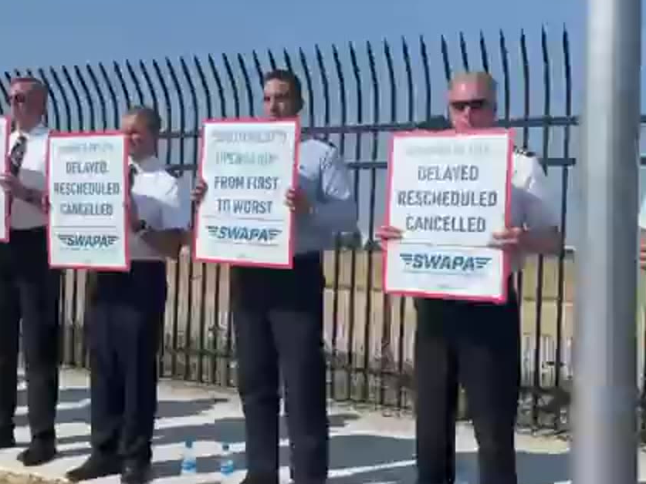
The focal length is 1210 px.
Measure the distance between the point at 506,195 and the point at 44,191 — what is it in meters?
2.79

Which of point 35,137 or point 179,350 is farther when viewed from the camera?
point 179,350

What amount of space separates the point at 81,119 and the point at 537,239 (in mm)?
5905

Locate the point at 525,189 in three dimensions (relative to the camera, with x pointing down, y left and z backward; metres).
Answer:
(-0.21, -0.80, -4.84)

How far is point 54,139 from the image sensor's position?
6316mm

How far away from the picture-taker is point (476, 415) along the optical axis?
4839 millimetres

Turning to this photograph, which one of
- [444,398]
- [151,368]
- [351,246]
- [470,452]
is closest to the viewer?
[444,398]

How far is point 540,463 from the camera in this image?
6.96m

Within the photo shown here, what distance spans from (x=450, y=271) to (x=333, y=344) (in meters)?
4.53

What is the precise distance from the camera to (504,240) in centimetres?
471

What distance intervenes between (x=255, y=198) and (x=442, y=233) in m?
1.04

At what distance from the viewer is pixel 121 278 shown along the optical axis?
602 centimetres

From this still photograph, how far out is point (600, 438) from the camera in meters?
3.03

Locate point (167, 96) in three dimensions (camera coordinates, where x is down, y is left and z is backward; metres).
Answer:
(-1.13, 1.21, -9.36)

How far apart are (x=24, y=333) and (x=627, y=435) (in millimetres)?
4152

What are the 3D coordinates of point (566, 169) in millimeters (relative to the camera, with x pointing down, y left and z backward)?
(-455, -1514, -7613)

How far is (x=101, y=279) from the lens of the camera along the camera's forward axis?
19.9 ft

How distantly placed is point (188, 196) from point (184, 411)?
117 inches

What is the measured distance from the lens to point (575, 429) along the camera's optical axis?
309 cm

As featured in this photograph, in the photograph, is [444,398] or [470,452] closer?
[444,398]

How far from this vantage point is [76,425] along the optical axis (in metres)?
7.86

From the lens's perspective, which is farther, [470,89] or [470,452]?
[470,452]

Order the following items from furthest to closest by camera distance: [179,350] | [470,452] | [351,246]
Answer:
[179,350], [351,246], [470,452]
